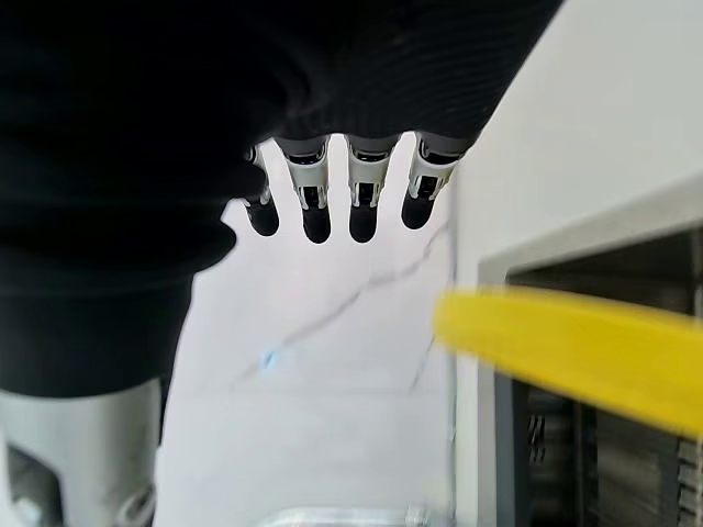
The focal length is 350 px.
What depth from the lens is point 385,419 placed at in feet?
1.726

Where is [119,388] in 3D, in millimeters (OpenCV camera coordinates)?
(-39, 19, 63)

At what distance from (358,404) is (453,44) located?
519 millimetres

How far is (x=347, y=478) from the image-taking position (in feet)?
1.711

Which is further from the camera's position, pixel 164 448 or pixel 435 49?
pixel 164 448

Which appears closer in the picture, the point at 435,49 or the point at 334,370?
the point at 435,49

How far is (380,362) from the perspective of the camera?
53.0 centimetres

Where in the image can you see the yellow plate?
(571, 350)

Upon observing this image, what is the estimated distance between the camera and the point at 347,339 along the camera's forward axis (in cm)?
53.1

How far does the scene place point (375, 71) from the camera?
0.210 ft

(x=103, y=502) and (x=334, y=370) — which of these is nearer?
(x=103, y=502)

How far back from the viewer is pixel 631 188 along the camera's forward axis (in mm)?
201

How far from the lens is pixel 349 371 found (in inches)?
20.82

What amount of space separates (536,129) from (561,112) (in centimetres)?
3.3

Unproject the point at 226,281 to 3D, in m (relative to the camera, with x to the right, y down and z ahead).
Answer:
(-0.167, 0.000, 0.532)

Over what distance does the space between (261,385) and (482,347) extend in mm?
420

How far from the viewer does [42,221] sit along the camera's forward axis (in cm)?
4.6

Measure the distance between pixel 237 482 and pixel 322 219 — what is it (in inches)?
19.59
